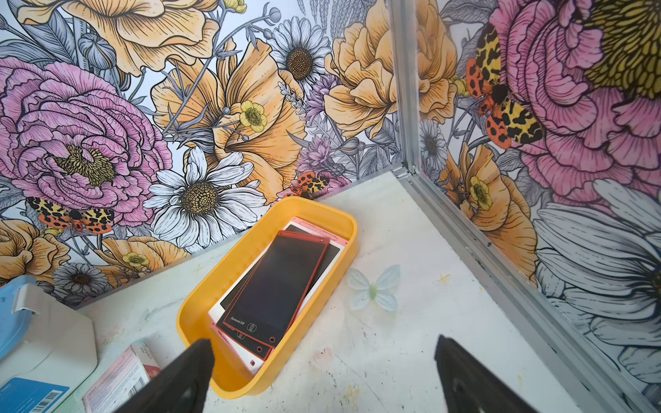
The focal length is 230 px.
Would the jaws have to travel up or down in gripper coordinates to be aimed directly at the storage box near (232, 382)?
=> down
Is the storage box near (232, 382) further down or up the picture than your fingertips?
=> down
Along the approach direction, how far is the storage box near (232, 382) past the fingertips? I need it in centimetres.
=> approx. 15.1 centimetres
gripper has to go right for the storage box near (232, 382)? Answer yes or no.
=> no
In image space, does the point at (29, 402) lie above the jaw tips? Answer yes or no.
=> no
